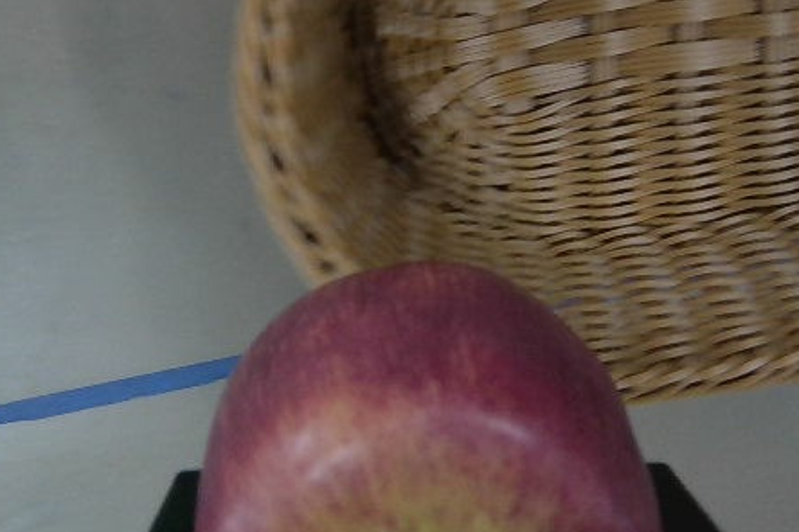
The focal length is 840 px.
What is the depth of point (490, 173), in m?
0.304
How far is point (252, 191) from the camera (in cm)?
30.0
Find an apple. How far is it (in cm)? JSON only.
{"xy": [427, 468], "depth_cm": 11.7}
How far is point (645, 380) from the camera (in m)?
0.301
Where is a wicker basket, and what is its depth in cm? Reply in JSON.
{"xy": [587, 27], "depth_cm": 29.5}
